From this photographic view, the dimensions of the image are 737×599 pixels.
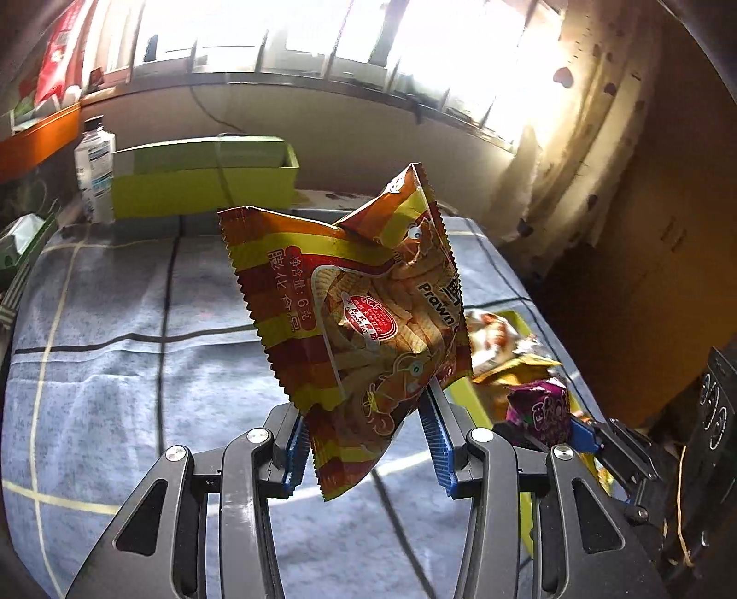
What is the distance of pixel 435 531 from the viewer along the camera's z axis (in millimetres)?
173

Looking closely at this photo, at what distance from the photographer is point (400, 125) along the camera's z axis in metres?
0.523

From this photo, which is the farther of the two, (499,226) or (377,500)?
(499,226)

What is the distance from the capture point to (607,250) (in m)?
0.705

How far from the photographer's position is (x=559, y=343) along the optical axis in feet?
1.278

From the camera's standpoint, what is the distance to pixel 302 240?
0.087 metres

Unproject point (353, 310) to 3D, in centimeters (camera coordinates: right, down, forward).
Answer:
(-0.4, 0.0, 9.2)

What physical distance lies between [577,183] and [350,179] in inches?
27.02

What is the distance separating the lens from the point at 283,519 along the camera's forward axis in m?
0.155

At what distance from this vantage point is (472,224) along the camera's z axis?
52.0 centimetres

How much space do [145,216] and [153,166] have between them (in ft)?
0.248

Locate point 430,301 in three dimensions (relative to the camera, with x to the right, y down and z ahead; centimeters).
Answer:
(2.5, -0.3, 10.6)

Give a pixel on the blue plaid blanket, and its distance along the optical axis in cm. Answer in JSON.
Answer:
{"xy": [138, 369], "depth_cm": 18.7}

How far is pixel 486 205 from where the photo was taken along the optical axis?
2.327 feet

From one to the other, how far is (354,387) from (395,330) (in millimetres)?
24

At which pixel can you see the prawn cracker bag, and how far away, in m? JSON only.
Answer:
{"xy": [350, 295], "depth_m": 0.095}

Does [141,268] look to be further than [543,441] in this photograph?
Yes

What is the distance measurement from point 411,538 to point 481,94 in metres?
0.844

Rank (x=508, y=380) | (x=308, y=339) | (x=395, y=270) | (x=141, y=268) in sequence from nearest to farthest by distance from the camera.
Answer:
(x=308, y=339) → (x=395, y=270) → (x=508, y=380) → (x=141, y=268)
